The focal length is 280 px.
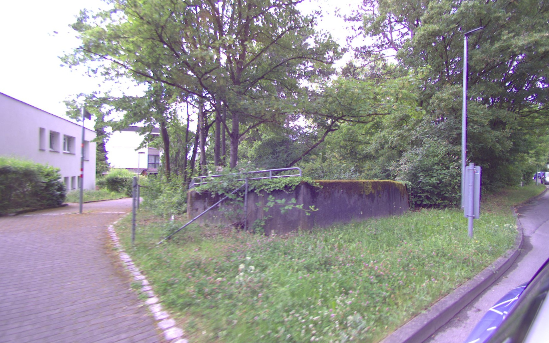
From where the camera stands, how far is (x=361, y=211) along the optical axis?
7109 mm

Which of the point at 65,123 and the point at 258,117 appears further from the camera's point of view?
the point at 65,123

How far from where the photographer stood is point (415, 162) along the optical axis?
34.7 feet

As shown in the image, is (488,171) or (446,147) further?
(488,171)

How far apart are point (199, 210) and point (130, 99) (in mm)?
8309

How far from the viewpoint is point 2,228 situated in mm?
5822

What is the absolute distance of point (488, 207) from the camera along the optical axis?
1026 centimetres

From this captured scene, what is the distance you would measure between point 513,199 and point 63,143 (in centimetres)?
2426

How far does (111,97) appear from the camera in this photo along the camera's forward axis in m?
12.3

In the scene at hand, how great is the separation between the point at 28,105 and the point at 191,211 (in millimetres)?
12173

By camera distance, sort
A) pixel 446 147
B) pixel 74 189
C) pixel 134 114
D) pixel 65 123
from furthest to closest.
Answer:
pixel 74 189 > pixel 65 123 > pixel 134 114 > pixel 446 147

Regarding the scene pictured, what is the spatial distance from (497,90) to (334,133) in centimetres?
1008

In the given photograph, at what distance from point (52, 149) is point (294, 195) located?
17.3 meters

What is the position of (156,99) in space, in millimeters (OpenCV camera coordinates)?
(-4342, -2516, 10808)

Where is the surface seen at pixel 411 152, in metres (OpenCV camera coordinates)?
(6.08, -0.64, 12.27)

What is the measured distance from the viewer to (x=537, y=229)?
736 centimetres

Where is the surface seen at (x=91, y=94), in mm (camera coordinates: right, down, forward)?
(-7097, -2817, 11232)

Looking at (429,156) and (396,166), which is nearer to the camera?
(429,156)

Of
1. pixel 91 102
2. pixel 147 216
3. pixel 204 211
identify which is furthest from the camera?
pixel 91 102

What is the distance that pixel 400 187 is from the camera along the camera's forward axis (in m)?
9.08

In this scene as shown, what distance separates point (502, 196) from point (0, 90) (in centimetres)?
2222

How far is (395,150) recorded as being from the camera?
1804 centimetres

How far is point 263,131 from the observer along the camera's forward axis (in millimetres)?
22228
